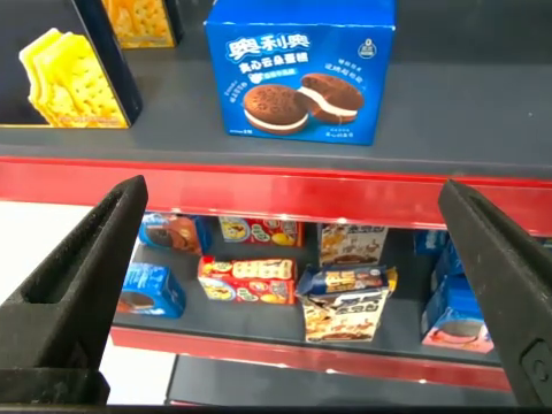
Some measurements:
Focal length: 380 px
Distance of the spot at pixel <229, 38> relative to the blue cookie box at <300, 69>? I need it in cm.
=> approx 4.7 cm
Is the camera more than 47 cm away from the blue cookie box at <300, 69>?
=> Nope
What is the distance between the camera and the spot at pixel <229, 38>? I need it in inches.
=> 8.9 in from the camera.
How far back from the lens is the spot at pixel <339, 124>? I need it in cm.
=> I'd say 26.4 cm.
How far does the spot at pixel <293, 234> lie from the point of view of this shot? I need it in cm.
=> Roughly 65.2 cm from the viewpoint.
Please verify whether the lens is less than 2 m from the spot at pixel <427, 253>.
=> Yep
